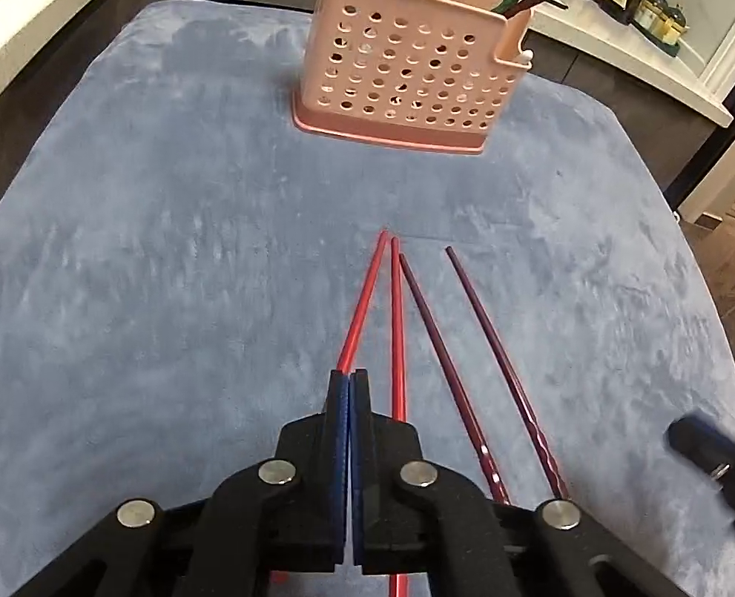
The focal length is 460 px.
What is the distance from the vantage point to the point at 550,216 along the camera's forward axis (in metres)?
0.400

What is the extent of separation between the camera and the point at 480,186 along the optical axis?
39.2 cm

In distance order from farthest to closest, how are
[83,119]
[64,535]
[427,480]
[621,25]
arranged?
[621,25] > [83,119] > [64,535] > [427,480]

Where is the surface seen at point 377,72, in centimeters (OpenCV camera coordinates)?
(0.9, -17.4, 32.2)

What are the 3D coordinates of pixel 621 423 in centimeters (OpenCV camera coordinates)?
(19.3, 9.7, 29.9)

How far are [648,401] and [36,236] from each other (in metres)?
0.474

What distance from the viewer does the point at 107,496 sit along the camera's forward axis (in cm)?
19.0

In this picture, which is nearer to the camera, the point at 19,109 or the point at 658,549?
the point at 658,549

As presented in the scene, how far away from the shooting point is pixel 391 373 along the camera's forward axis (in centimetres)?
27.3

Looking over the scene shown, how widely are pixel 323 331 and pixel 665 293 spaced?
0.355 m

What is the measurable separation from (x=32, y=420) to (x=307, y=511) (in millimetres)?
210

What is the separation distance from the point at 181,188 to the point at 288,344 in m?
0.140

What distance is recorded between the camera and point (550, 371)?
0.307m

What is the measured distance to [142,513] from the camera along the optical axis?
2.55 inches

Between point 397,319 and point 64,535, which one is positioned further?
point 397,319

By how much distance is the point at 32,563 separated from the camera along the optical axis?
0.510 ft

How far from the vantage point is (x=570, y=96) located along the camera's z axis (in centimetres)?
57.8

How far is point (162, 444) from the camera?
0.213 metres

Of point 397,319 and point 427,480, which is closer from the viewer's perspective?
point 427,480

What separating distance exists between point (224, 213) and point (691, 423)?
309mm

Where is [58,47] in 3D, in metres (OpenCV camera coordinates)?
(-0.330, -0.262, 0.350)

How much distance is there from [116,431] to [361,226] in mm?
214

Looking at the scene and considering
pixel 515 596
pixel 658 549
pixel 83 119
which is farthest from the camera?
pixel 83 119
